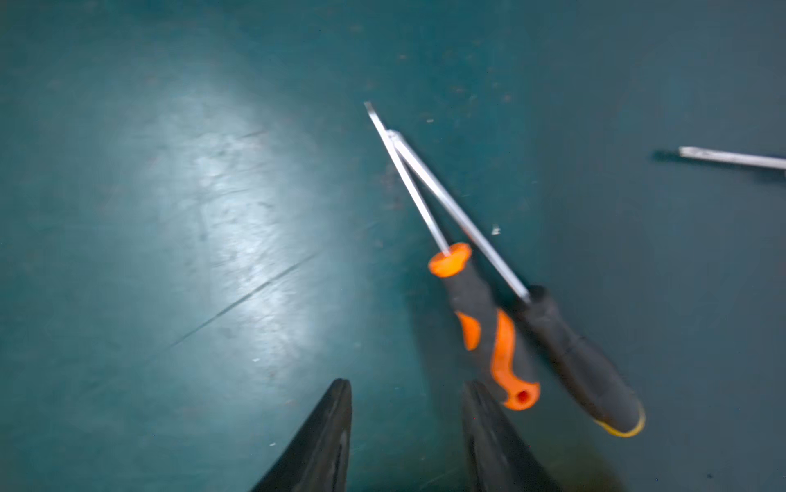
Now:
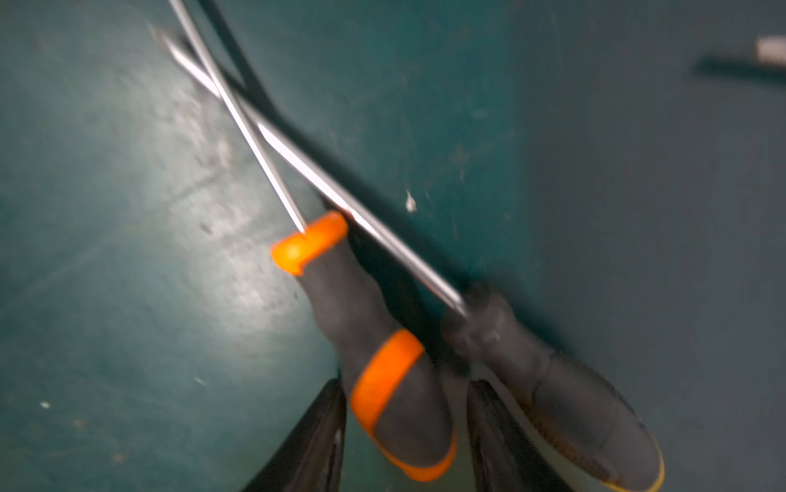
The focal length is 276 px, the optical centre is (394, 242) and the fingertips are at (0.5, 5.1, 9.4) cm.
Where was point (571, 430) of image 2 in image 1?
[584, 381]
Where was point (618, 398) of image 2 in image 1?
[613, 365]
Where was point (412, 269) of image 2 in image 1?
[501, 273]
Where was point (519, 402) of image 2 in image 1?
[553, 361]
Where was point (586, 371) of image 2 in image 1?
[595, 347]
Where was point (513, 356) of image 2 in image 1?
[553, 332]
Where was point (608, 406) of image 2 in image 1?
[608, 369]
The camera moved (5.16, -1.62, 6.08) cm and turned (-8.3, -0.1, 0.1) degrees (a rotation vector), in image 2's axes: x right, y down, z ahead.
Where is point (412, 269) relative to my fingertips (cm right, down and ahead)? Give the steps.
In image 1: (501, 273)
Lens distortion: small
Corrected for the turn = (501, 273) rotated by (8.3, 0.1, -0.1) degrees = (501, 233)
Parallax in x = 501 − 412 = 89 px
Pixels from centre = 501 − 394 = 107 px
Depth = (focal length × move right − pixels from centre × move ahead) / parallax = (276 × 5.16 − 107 × 6.08) / 89 = (1424.16 − 650.56) / 89 = 773.6 / 89 = 8.7 cm
Right of the camera = (x − centre x) × depth / focal length = (412 − 394) × 8.7 / 276 = 0.6 cm
Down from the camera = (y − centre y) × depth / focal length = (269 − 242) × 8.7 / 276 = 0.9 cm
From the fingertips = (right, down, depth) − fingertips = (0.6, 0.9, 8.7) − (0.5, 5.1, 9.4) = (0.1, -4.2, -0.7) cm
Would closing now pinch that exact spot? no
